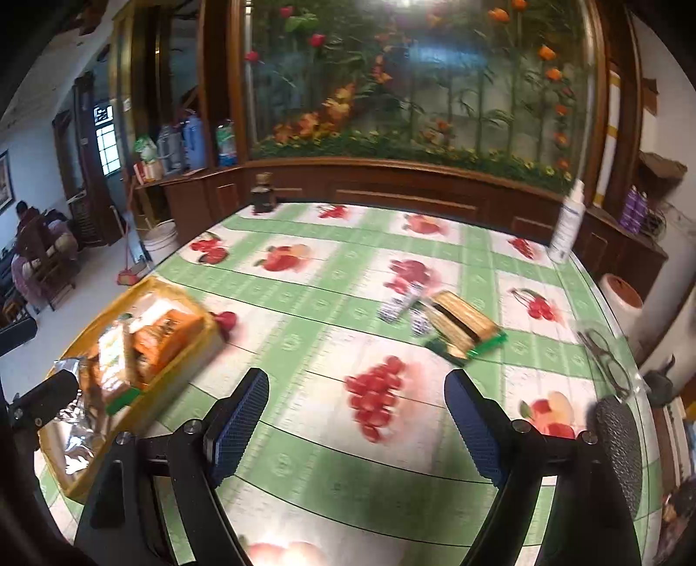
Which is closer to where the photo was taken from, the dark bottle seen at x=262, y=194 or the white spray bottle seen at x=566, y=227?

white spray bottle

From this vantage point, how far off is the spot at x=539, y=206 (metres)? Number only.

0.961

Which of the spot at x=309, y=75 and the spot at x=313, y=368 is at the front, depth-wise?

spot at x=313, y=368

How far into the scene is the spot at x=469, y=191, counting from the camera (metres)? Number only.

1.049

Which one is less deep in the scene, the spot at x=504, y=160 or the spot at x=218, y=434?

spot at x=218, y=434

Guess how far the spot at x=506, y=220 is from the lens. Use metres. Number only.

1.068

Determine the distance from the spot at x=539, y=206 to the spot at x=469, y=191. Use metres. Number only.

0.350

